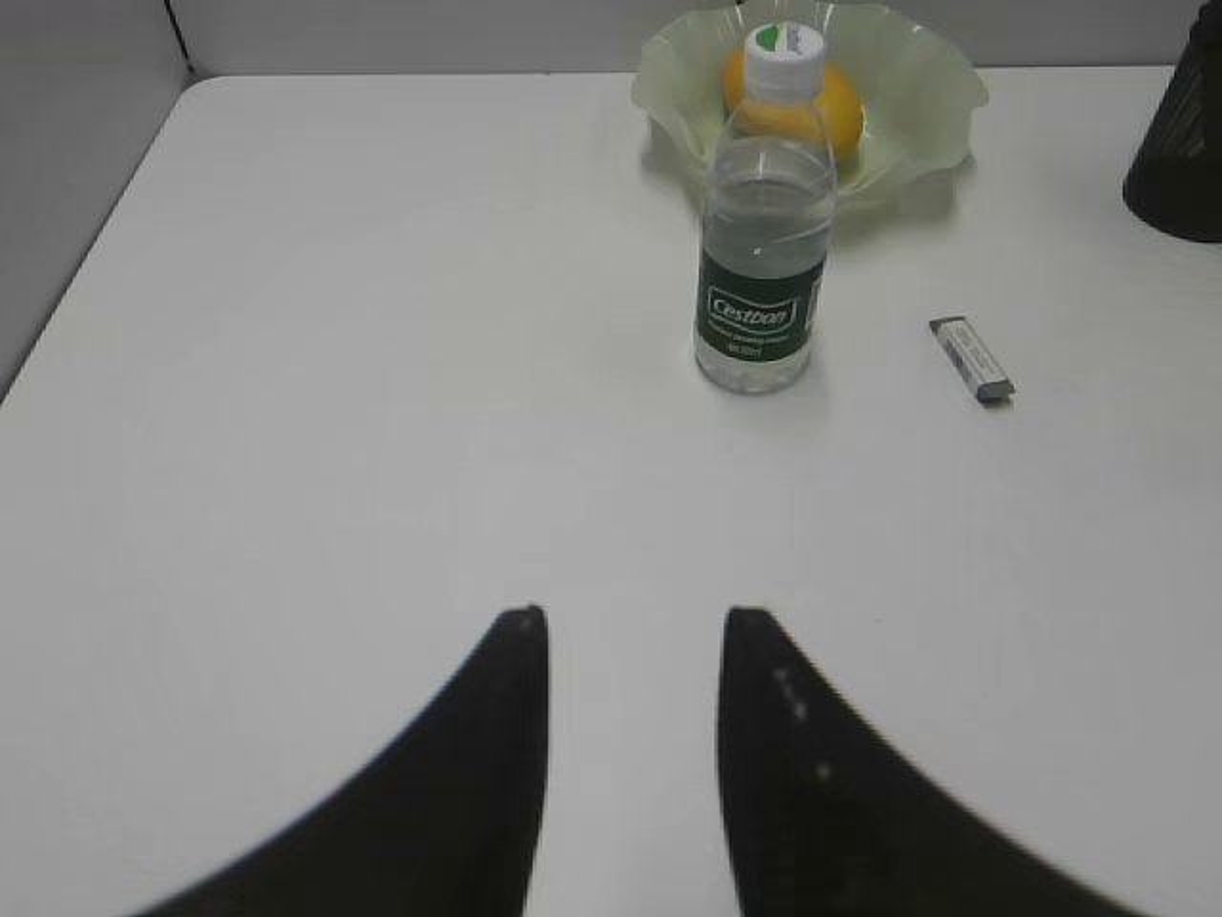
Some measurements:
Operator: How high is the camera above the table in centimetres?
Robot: 34.6
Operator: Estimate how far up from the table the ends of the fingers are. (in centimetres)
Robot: 23.3
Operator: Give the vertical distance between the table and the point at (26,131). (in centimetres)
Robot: 7.8
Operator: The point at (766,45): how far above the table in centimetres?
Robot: 17.0
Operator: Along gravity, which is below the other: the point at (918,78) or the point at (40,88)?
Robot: point at (918,78)
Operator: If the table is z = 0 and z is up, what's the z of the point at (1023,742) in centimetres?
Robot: 0.0
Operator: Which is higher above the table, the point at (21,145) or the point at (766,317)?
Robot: point at (21,145)
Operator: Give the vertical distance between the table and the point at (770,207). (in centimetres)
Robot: 11.0
